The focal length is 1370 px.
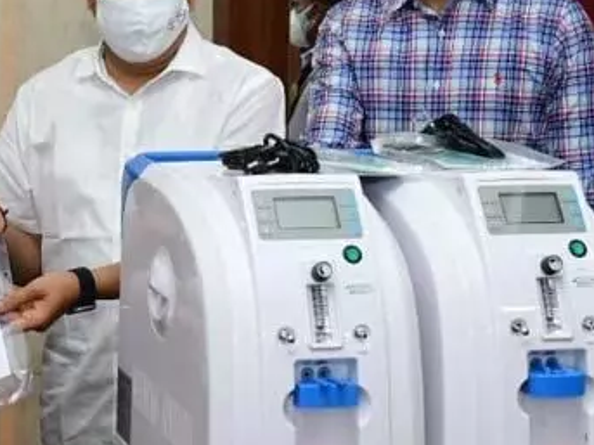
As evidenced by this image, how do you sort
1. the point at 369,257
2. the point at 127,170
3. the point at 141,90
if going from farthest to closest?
1. the point at 141,90
2. the point at 127,170
3. the point at 369,257

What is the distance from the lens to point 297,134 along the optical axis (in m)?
3.34

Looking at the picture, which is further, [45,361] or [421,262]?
[45,361]

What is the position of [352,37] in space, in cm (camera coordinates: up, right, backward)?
(32, 9, -235)

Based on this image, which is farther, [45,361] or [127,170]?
[45,361]

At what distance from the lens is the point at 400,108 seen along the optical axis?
2.29 meters

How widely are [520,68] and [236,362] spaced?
0.94 metres

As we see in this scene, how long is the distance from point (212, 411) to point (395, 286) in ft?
0.83

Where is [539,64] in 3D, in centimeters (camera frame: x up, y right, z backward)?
(25, 38, -224)

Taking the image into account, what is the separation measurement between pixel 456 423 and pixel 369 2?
39.2 inches

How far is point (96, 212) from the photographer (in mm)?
2635

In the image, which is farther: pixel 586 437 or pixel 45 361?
pixel 45 361

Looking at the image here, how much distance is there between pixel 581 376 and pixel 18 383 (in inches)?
29.3

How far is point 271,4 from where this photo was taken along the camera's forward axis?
3553 millimetres

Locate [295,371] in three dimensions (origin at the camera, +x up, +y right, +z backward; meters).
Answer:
(-0.16, 0.00, -1.51)

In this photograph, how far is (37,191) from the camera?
2.71 m

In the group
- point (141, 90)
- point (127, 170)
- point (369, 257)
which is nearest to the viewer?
point (369, 257)

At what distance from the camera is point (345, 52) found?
92.5 inches

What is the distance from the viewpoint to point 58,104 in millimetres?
2705

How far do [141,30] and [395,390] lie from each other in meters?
1.24

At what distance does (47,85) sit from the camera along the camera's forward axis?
108 inches

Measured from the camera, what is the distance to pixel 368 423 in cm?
154

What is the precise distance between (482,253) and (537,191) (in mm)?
133
